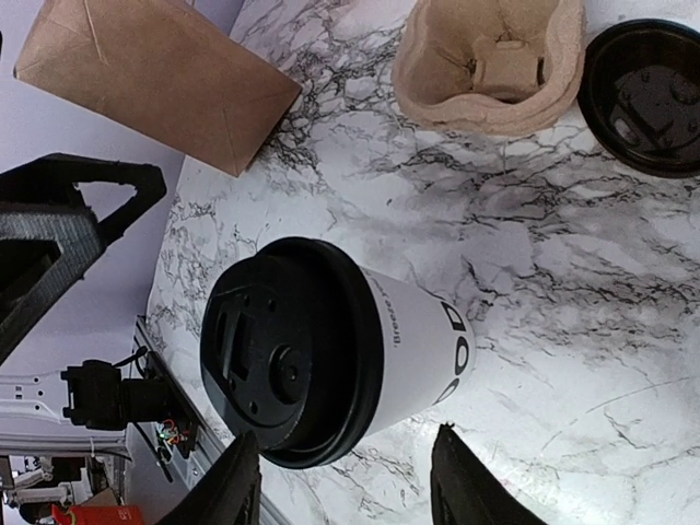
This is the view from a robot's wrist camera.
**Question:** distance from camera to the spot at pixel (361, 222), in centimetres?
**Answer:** about 27.1 cm

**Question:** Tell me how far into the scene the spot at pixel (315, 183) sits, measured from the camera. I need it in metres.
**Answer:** about 0.316 m

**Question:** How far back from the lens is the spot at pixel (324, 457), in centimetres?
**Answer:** about 11.1 cm

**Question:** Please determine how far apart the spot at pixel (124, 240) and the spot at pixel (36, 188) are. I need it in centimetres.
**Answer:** about 47.0 cm

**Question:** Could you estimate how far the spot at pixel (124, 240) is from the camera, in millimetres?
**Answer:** about 570 mm

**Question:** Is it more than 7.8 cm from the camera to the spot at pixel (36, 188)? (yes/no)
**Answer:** yes

